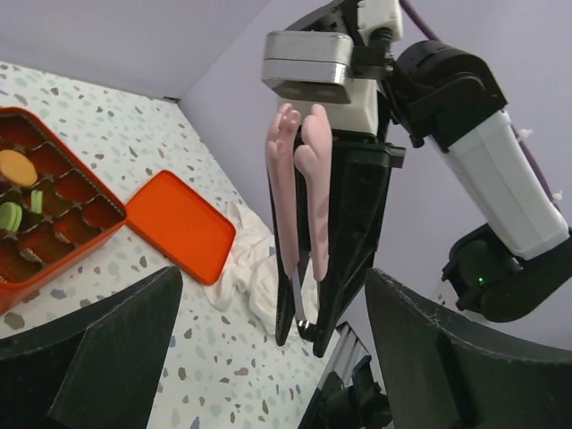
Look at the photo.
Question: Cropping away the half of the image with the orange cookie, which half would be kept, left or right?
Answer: right

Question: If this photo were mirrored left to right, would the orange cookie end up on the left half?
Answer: no

